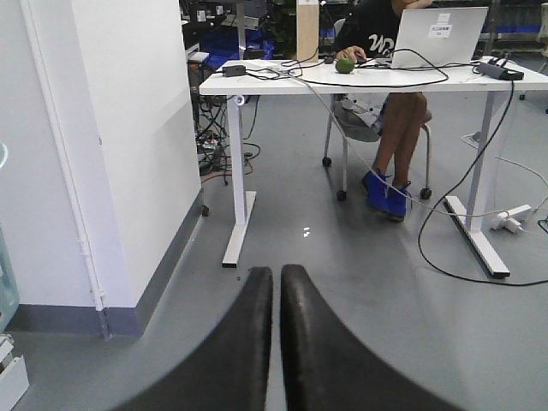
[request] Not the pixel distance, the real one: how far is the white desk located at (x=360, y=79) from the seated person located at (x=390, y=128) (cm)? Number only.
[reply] 48.1
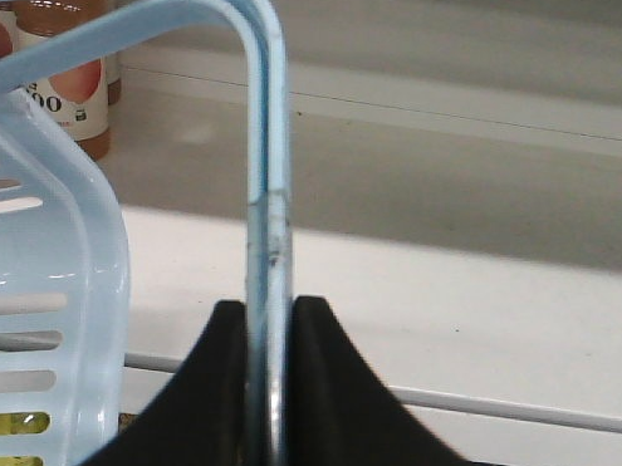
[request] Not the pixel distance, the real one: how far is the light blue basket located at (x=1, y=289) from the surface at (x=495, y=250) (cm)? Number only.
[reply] 34.0
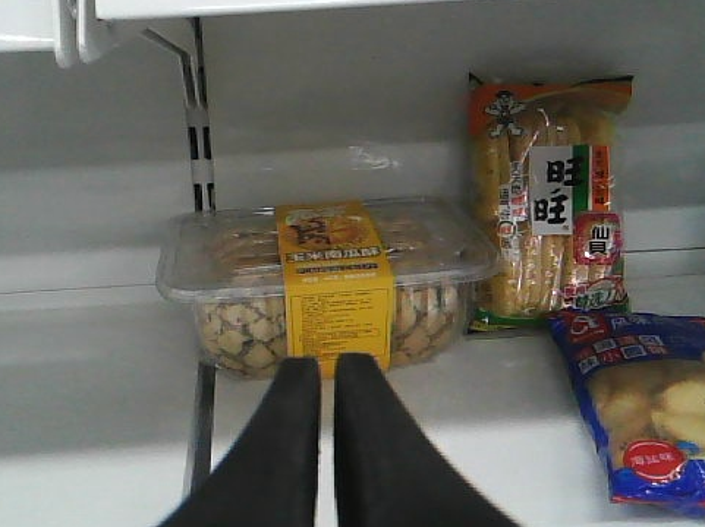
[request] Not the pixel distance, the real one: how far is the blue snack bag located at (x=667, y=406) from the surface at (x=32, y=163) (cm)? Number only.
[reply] 48.8
